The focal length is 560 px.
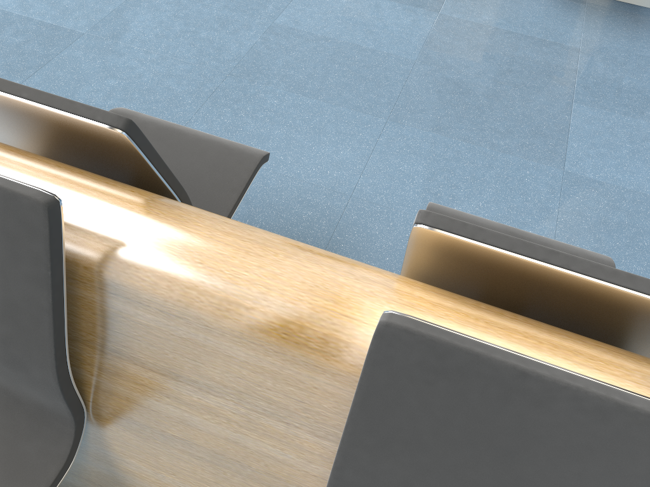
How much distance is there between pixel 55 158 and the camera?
1179mm

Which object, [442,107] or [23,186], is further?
[442,107]

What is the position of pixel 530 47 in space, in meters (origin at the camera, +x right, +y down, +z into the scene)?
(1.03, -0.98, 2.82)

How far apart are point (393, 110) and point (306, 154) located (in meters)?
0.48

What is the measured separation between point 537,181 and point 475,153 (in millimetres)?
262

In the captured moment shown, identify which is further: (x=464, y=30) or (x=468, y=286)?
(x=464, y=30)

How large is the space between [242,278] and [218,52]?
6.61 ft

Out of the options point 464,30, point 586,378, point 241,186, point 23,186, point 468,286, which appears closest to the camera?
point 586,378

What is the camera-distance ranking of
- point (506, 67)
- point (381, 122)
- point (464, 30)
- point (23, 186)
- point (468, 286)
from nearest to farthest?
point (23, 186), point (468, 286), point (381, 122), point (506, 67), point (464, 30)

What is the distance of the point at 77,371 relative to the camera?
1.02 m

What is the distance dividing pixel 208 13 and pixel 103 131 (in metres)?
2.14

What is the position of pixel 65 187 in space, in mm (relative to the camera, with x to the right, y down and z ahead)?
(-431, -93, 934)

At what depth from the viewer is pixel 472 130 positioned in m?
2.37

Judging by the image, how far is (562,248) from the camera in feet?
4.72

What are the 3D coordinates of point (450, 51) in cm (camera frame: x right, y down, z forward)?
(61, -94, 275)

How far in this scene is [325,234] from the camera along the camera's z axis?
1946 mm

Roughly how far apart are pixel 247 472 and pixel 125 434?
25cm

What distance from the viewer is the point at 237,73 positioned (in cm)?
251

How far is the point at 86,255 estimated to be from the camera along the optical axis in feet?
2.92

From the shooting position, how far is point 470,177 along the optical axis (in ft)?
7.17

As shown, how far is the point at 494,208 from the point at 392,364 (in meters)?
1.50

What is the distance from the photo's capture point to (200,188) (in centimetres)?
150

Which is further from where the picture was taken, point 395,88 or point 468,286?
point 395,88
